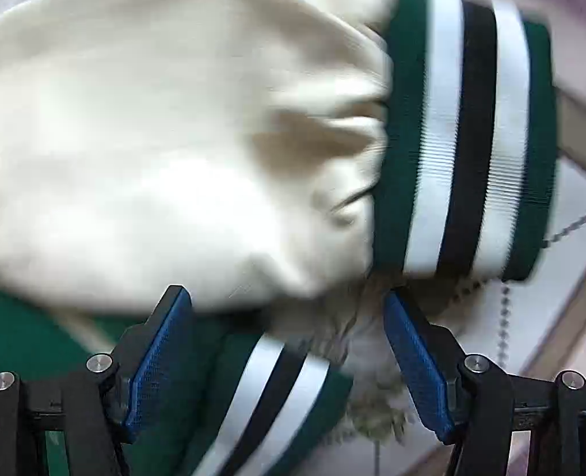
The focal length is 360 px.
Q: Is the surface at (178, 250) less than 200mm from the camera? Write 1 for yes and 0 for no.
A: 1
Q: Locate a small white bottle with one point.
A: I don't see a small white bottle.
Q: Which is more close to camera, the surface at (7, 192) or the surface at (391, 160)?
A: The nearer one is the surface at (391, 160).
